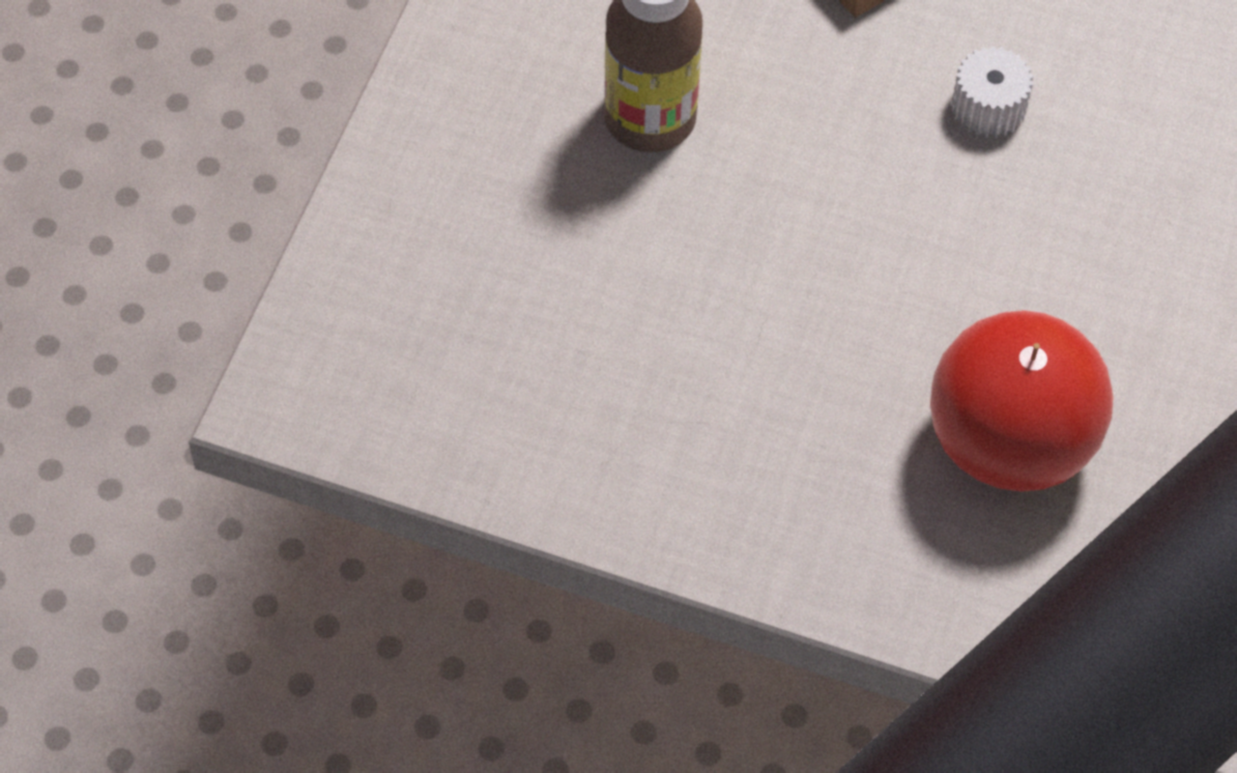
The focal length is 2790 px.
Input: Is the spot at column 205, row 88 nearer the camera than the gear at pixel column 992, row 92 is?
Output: no
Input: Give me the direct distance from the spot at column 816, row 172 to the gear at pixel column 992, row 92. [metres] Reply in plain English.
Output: That's roughly 0.09 m.
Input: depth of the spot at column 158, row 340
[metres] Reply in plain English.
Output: Its depth is about 2.13 m.
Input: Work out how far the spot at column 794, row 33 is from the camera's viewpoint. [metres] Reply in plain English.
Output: The depth is 1.34 m.
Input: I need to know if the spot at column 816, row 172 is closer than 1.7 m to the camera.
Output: yes
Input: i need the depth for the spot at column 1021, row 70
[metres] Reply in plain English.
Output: Around 1.31 m.
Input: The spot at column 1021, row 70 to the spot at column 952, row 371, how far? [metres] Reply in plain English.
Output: 0.19 m
